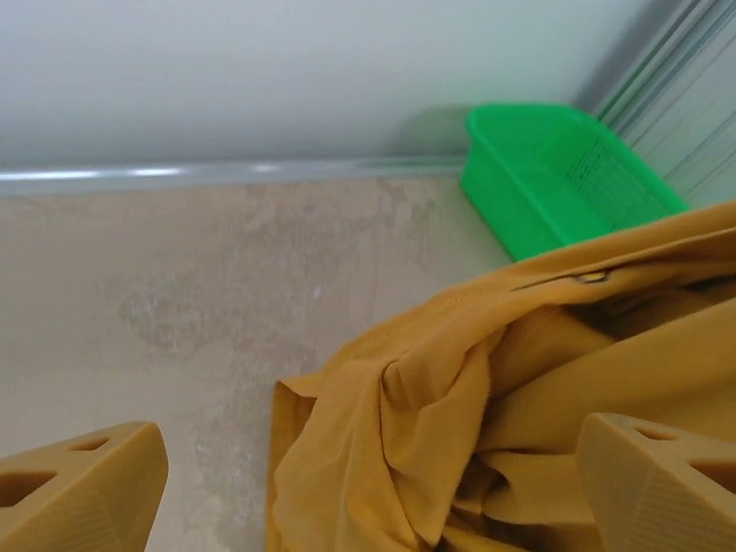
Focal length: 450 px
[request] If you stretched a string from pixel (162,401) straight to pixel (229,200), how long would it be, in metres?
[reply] Best guess: 0.230 metres.
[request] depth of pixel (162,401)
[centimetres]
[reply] 34.8 centimetres.
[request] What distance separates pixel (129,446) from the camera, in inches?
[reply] Roughly 3.2 inches from the viewpoint.
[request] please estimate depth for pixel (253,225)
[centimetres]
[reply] 48.1 centimetres from the camera.
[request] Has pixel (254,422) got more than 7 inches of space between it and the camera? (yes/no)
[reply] yes
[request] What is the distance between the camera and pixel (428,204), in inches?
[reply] The camera is 23.2 inches from pixel (428,204).
